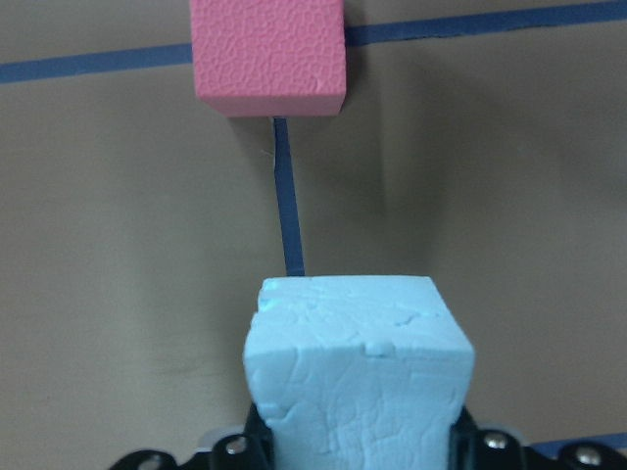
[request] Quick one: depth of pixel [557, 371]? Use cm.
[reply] Around 25.4 cm.
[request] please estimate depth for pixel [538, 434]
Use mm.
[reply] Around 258 mm.
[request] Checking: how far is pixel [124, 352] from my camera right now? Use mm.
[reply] Around 249 mm.
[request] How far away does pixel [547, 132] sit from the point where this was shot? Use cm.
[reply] Around 23.8 cm.
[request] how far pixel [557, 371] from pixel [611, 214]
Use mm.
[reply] Around 91 mm.
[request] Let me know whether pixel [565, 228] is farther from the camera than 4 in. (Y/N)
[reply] Y.
